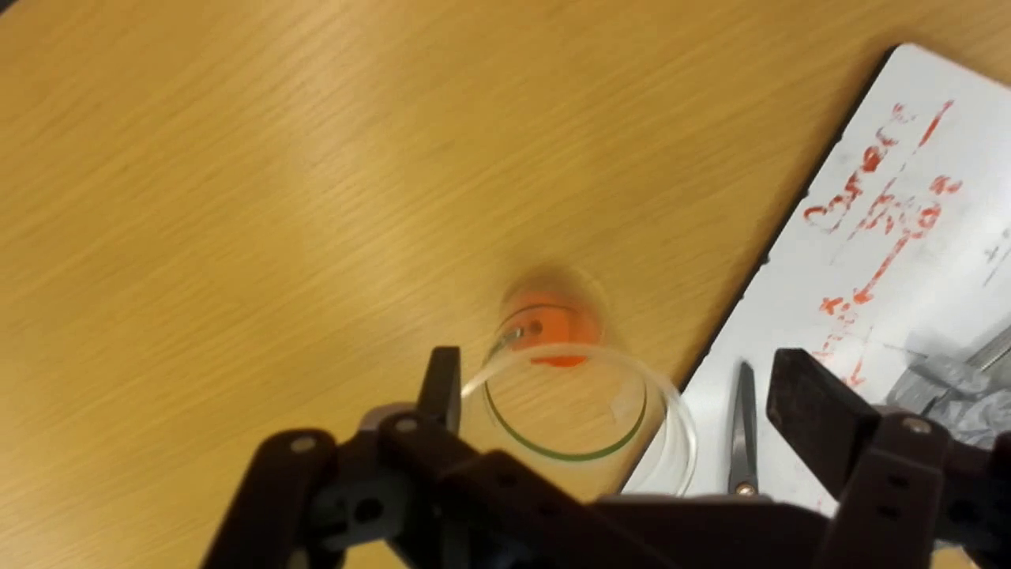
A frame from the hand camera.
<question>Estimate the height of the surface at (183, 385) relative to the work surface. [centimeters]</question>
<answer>About 0.0 cm.</answer>
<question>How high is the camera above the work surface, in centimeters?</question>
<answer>About 27.5 cm.</answer>
